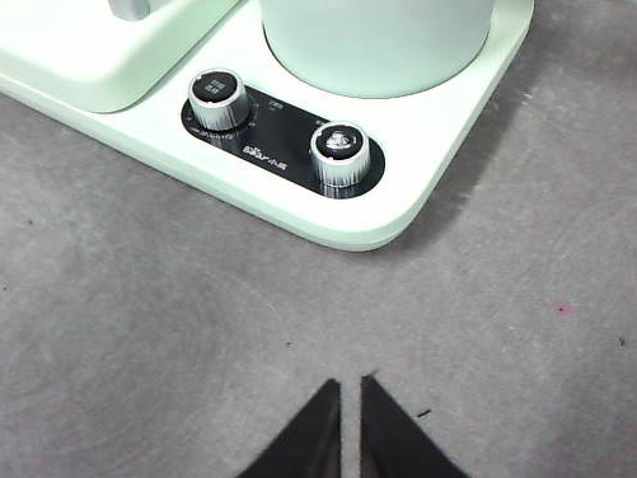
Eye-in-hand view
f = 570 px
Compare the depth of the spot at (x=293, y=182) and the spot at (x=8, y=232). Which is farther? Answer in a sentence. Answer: Between the spot at (x=293, y=182) and the spot at (x=8, y=232), the more distant from the lens is the spot at (x=8, y=232).
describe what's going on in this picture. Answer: a pale mint green appliance with two silver and black knobs on a black panel sits on a grey, slightly marked surface. part of a rounded pale green container rests on top of it, and the dark fingers of a gripper poke in from the bottom edge.
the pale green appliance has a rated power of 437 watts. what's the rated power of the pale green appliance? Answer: its rated power is 437 watts.
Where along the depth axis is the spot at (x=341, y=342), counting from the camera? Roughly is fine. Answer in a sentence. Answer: Looking through the camera, the spot at (x=341, y=342) is about 13 in away.
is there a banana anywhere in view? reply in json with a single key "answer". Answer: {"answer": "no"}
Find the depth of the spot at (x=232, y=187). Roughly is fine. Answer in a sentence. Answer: The estimated depth of the spot at (x=232, y=187) from the camera is 13 in.
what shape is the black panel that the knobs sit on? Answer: it's a long strip with rounded ends, like a stretched oval.
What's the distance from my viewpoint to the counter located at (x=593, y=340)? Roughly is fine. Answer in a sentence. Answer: The photo places the counter located at (x=593, y=340) at a depth of 13 in.
